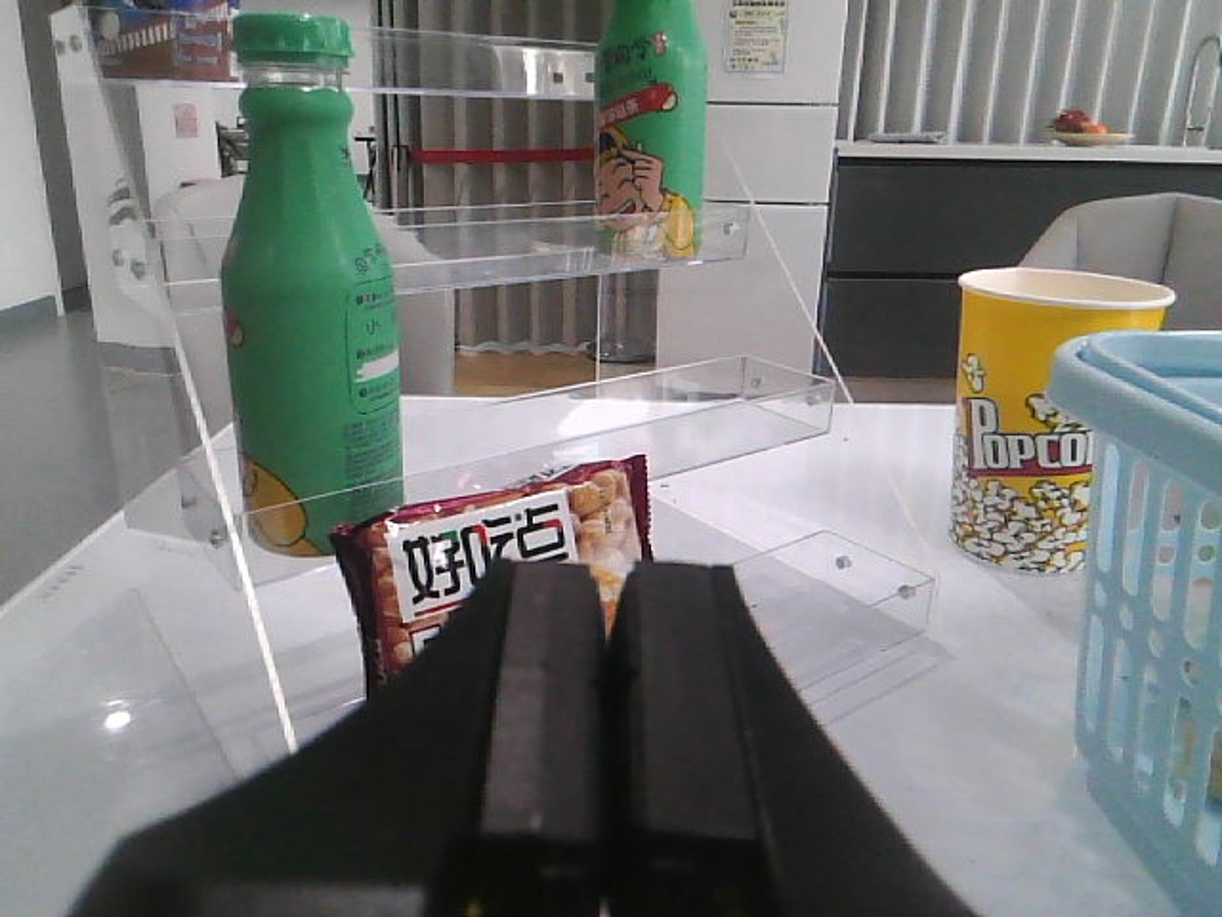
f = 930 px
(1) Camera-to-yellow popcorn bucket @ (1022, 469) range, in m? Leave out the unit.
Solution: 0.573
